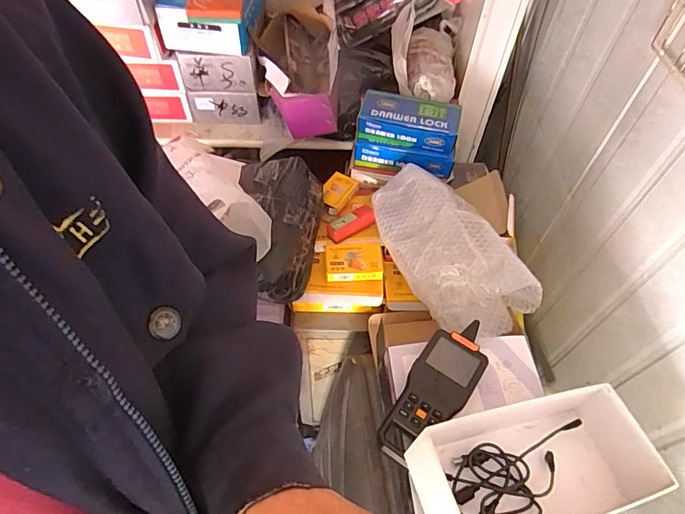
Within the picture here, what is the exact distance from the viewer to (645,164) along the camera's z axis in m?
0.629

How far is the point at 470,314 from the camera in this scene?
627 millimetres

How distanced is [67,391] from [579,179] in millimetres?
819

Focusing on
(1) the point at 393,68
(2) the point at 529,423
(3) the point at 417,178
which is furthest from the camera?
(1) the point at 393,68

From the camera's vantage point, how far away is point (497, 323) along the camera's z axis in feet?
2.141

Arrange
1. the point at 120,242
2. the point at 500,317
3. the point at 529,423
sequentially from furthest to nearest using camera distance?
the point at 500,317 → the point at 529,423 → the point at 120,242

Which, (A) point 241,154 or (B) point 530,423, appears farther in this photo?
(A) point 241,154

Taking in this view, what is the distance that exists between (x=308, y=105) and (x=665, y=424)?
698 millimetres

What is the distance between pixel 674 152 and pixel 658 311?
0.206 m

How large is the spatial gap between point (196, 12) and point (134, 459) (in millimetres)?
684

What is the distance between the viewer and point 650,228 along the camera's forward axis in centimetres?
61.6

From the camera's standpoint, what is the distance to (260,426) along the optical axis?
271 mm

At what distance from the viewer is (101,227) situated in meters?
0.224

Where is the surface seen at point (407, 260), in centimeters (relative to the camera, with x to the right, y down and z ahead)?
(10.1, 0.6, 70.4)

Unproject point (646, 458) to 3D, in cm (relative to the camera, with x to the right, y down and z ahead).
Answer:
(33.3, 22.1, 49.8)

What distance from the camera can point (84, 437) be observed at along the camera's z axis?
191 millimetres

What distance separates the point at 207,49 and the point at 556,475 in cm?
82.5

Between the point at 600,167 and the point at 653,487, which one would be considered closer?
the point at 653,487

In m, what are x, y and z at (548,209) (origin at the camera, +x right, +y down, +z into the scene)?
(0.415, -0.095, 0.916)

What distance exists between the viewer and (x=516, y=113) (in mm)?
1024

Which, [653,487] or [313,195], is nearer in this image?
[653,487]

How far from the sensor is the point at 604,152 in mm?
719

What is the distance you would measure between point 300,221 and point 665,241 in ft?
1.668
